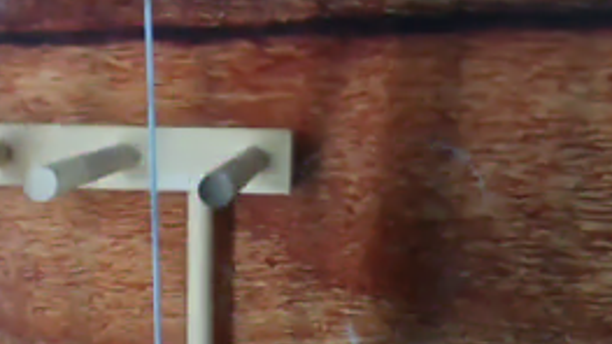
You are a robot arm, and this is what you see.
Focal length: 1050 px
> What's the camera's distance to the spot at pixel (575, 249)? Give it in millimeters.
354 millimeters.
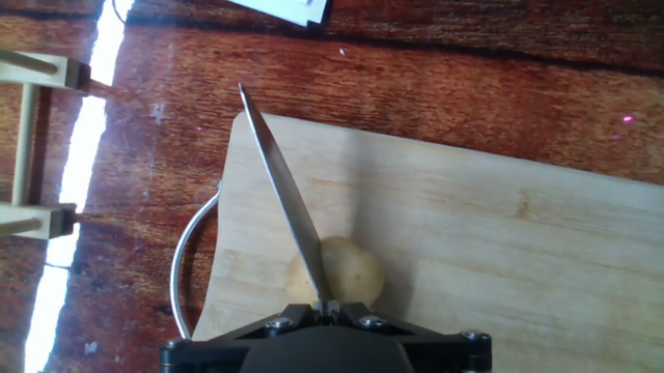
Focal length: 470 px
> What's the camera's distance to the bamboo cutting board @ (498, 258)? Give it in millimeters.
315 millimeters.
